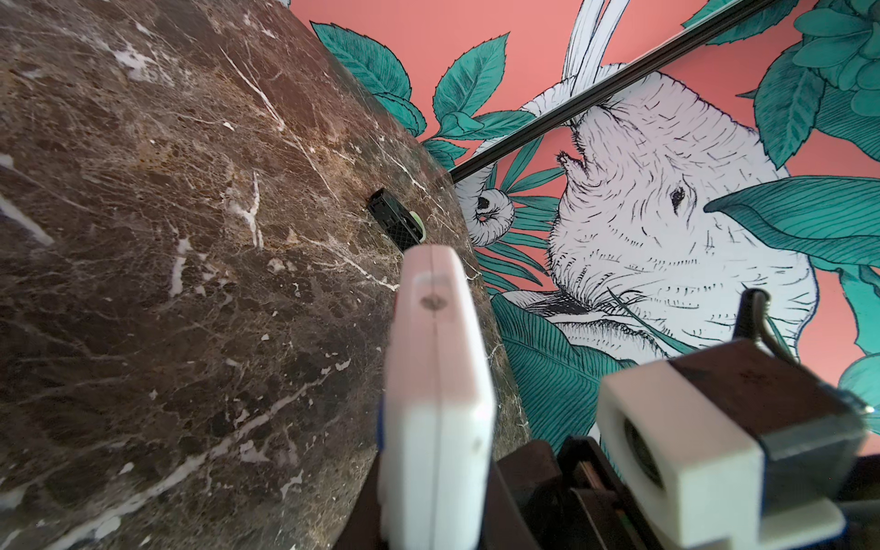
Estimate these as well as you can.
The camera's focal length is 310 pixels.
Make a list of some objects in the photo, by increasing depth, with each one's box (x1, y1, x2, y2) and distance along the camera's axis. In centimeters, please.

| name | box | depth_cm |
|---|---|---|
| black plastic object | [368, 188, 424, 252] | 43.2 |
| black plastic object | [450, 0, 780, 182] | 69.7 |

